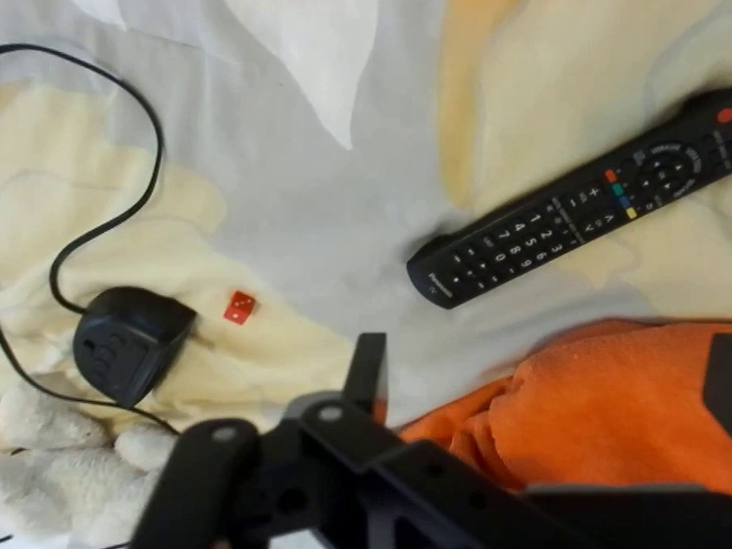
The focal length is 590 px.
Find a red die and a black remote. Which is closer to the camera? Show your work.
Red die: pixel (239, 307), depth: about 40.7 cm
Black remote: pixel (586, 199), depth: about 33.4 cm
Compare the depths: 33.4 < 40.7
Answer: black remote
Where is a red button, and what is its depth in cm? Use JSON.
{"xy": [726, 115], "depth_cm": 30.1}
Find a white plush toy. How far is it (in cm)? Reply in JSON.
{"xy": [65, 490], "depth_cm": 47.5}
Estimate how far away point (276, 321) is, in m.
0.421
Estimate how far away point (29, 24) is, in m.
0.335
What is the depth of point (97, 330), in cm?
41.2
